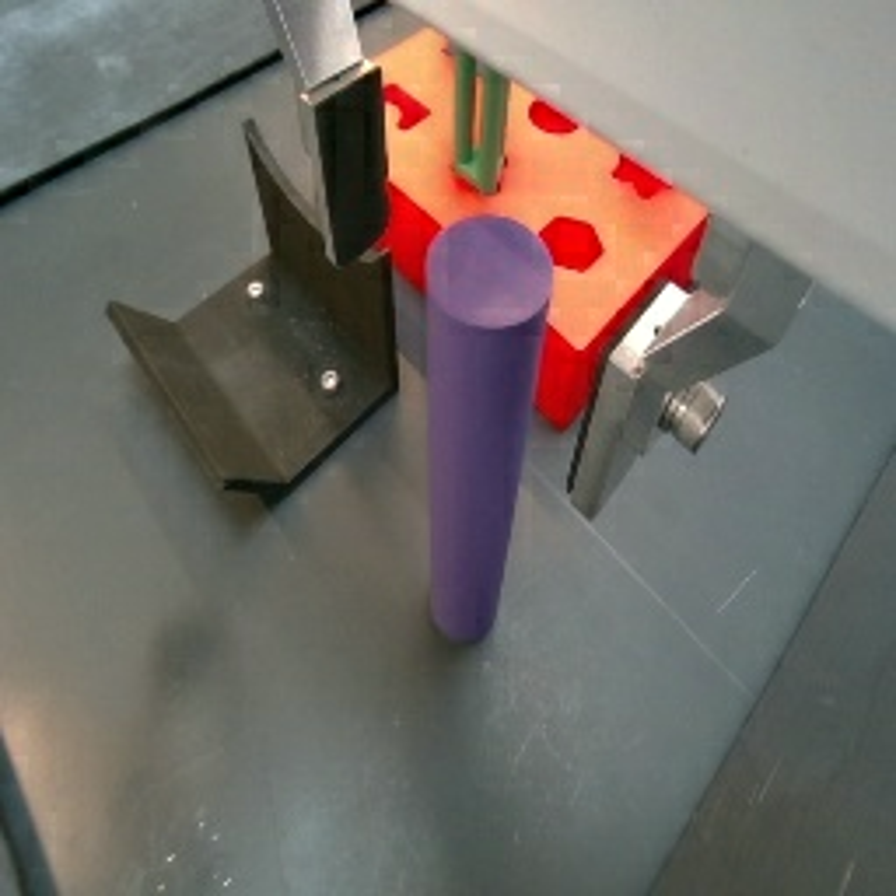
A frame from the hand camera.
| the tall smooth purple cylinder peg at (491, 278) camera depth | 5.3 inches |
| the tall smooth purple cylinder peg at (491, 278) size along longest axis | 5.6 inches |
| the tall smooth purple cylinder peg at (491, 278) breadth | 1.1 inches |
